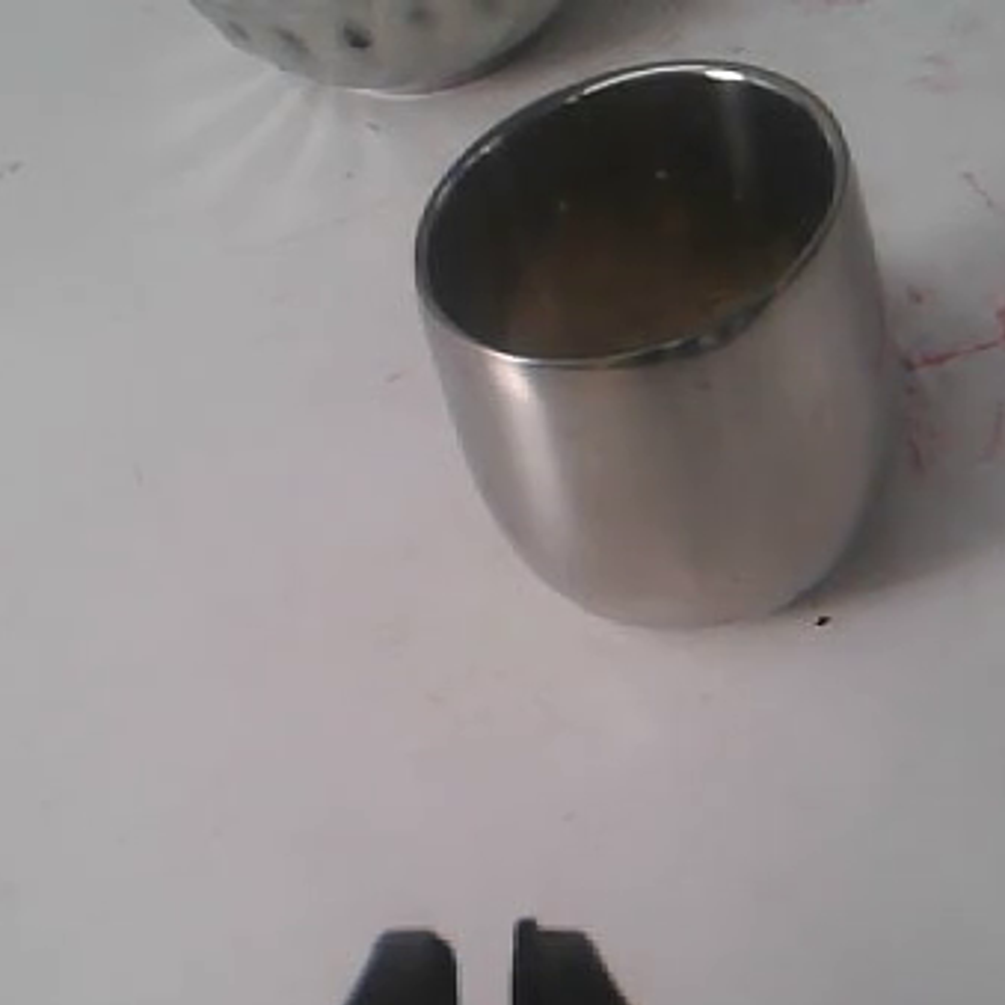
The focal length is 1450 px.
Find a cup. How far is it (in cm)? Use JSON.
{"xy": [647, 265], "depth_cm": 37.5}
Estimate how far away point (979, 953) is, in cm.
28.3
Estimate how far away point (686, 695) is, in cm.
34.0
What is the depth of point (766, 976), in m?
0.291
